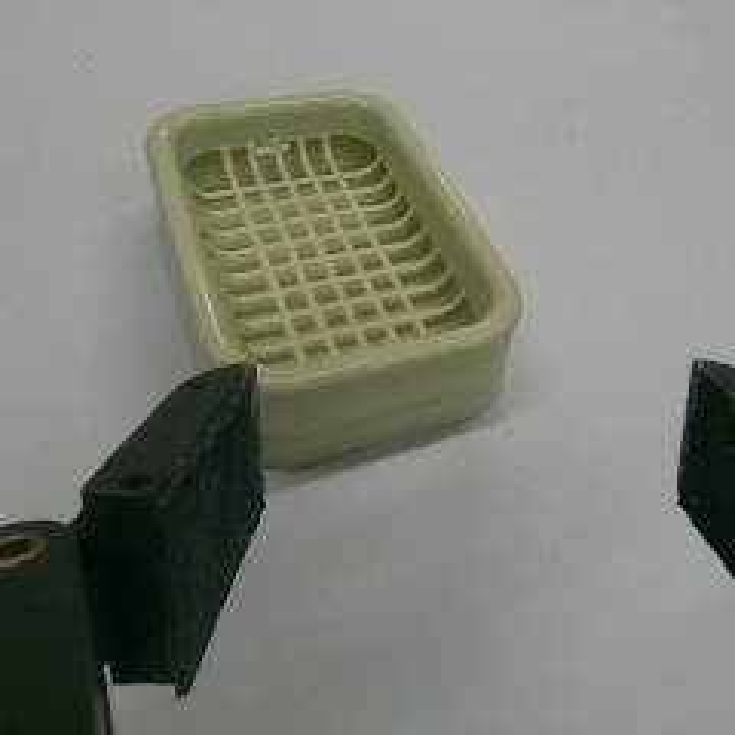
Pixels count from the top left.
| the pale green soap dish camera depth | 19.9 centimetres |
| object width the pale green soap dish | 8.5 centimetres |
